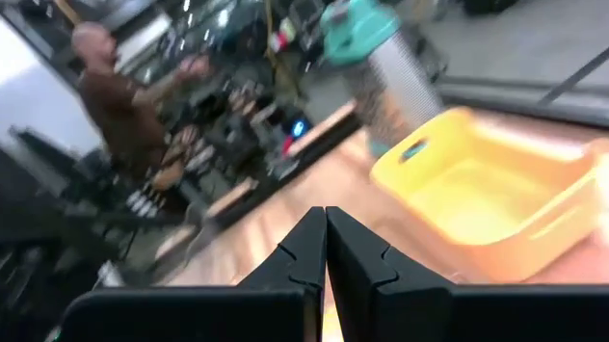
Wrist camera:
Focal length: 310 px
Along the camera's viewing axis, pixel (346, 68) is 0.5 meters out.
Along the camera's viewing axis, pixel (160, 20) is 3.5 meters out.
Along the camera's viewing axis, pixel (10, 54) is 2.8 meters out.
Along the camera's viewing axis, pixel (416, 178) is 0.4 meters out.
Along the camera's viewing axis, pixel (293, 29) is 3.6 meters out.
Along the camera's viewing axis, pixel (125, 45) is 3.5 meters out.
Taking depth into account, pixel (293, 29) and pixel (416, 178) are 3.6 meters apart.
